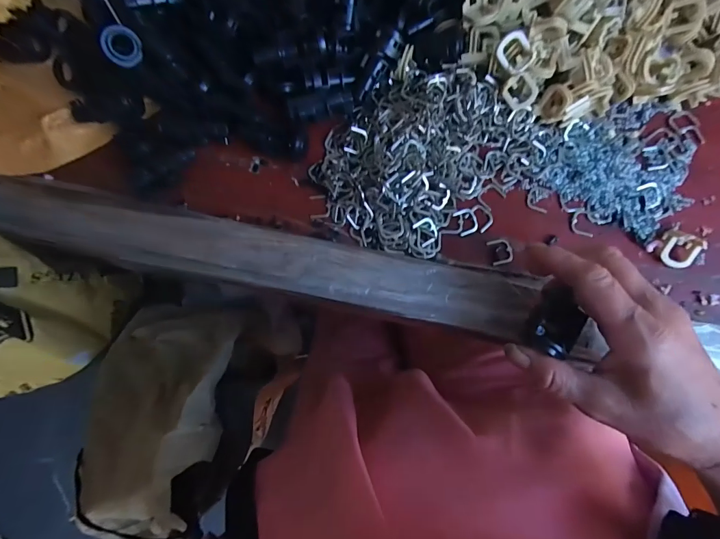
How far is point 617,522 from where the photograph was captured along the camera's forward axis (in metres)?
0.244

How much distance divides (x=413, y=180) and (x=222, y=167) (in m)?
0.155

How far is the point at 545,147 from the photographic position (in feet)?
0.970

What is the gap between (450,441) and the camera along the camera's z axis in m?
0.286

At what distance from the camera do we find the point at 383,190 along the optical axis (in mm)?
279

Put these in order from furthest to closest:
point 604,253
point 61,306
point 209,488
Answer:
point 61,306
point 209,488
point 604,253

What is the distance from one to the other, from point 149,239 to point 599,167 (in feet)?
1.120

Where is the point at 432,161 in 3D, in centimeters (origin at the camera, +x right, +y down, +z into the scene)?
(5.5, -8.2, 29.0)

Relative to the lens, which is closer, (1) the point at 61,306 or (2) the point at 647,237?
(2) the point at 647,237

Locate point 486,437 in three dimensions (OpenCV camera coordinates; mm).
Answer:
(95, 125, 285)

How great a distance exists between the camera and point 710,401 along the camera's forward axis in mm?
181

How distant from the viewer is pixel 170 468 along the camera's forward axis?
0.343 m

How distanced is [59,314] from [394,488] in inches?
36.83

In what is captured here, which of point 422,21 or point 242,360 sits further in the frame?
point 242,360

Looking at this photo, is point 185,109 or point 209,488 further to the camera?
point 209,488

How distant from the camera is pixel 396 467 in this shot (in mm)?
273

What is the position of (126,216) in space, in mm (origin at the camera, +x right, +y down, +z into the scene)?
(-178, -41, 293)

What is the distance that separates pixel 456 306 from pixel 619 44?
22.6 centimetres

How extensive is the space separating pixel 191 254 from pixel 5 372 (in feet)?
3.173

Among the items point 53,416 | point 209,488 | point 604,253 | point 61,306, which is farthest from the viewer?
point 53,416

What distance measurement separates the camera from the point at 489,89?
29.0cm

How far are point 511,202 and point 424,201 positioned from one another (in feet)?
0.222

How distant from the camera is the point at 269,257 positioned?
0.278 meters
